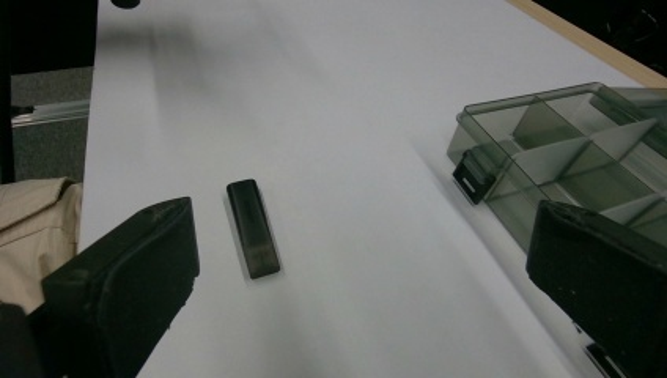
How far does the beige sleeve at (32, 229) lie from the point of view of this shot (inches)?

That's 10.0 in.

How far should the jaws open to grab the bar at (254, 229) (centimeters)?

Close to 1.7 cm.

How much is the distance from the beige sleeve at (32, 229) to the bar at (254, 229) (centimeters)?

Roughly 19.1 cm.

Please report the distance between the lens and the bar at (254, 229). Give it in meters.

0.191 m or so.

